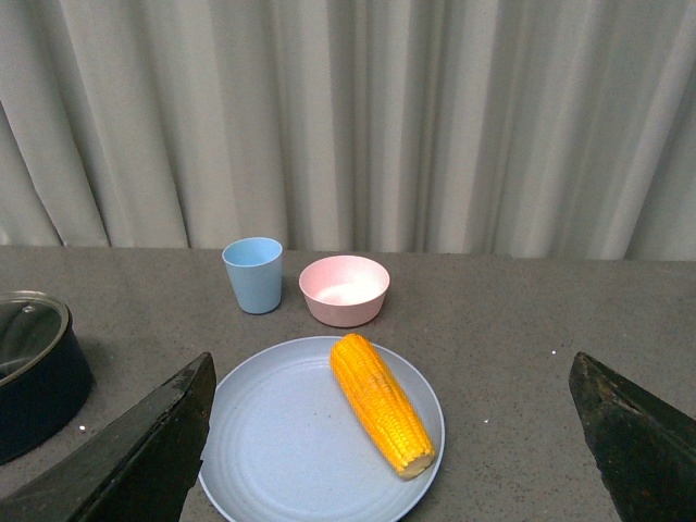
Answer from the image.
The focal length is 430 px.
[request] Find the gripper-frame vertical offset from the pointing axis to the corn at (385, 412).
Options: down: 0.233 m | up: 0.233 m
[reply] down: 0.233 m
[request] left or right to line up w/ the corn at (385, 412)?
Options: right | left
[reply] right
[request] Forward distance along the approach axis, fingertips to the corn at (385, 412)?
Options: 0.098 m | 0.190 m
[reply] 0.190 m
